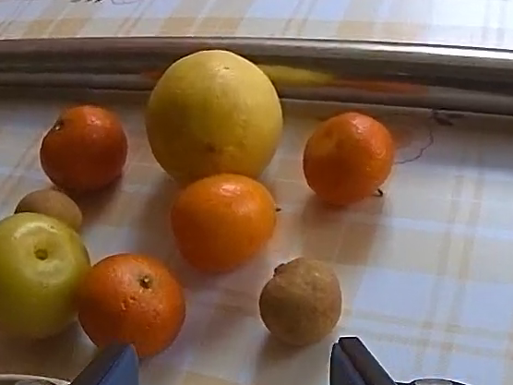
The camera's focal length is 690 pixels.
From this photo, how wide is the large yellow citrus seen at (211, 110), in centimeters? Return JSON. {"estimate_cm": 5.3}
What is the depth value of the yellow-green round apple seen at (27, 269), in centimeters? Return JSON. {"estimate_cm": 23.5}
